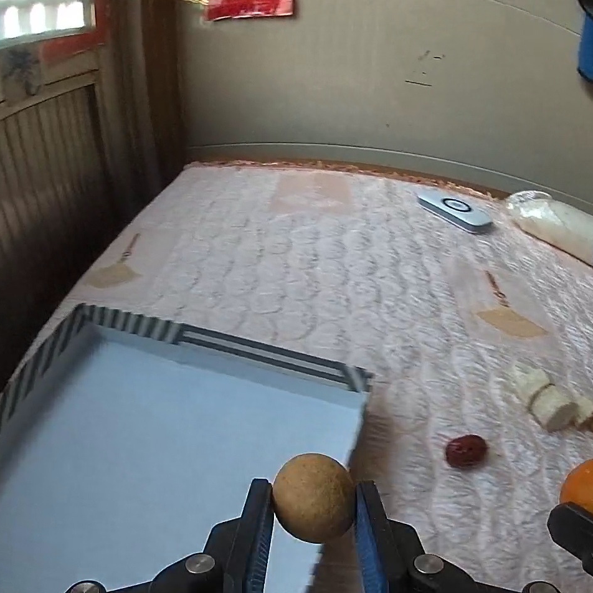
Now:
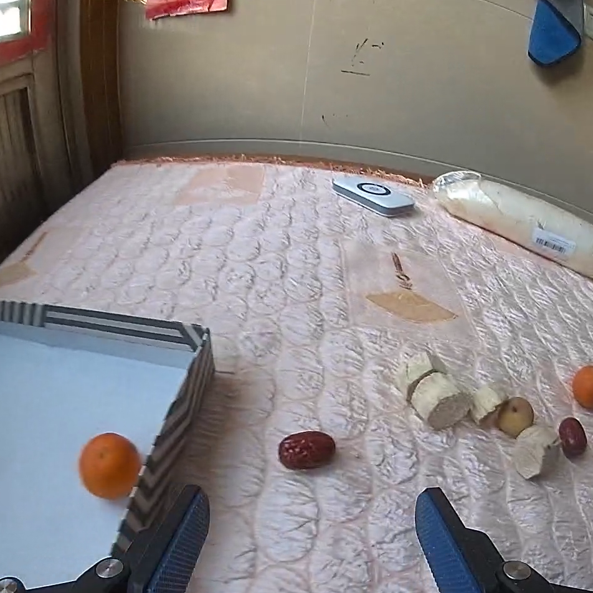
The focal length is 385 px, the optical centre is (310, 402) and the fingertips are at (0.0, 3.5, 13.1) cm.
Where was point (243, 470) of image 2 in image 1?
[414, 469]
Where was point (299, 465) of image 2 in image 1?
[462, 464]
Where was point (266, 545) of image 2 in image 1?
[444, 531]
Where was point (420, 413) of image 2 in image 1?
[539, 418]
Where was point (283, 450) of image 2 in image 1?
[450, 451]
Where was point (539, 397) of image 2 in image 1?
out of view
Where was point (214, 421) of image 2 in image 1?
[383, 426]
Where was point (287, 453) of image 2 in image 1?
[454, 454]
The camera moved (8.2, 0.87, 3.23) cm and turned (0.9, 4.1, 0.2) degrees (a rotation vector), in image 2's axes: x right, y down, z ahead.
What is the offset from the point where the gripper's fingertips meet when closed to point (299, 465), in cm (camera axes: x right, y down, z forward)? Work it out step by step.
Match in image 1: (462, 464)
Lens distortion: too large to triangulate
Estimated depth ≈ 19.0 cm
Right of the camera = (x - centre x) * depth / focal length = (299 - 310) * 19.0 / 385 = -0.5 cm
Down from the camera = (y - centre y) * depth / focal length = (465 - 402) * 19.0 / 385 = 3.1 cm
From the fingertips = (right, down, depth) - fingertips = (-0.5, 3.1, 19.0) - (0.0, 3.5, 13.1) = (-0.5, -0.4, 5.9) cm
Between the fingers? no
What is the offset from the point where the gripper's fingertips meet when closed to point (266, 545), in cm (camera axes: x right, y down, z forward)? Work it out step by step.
Match in image 1: (444, 531)
Lens distortion: too large to triangulate
Estimated depth ≈ 17.0 cm
Right of the camera ≈ -2.1 cm
Down from the camera ≈ 6.7 cm
From the fingertips = (right, down, depth) - fingertips = (-2.1, 6.7, 17.0) - (0.0, 3.5, 13.1) = (-2.1, 3.2, 3.9) cm
Between the fingers? no
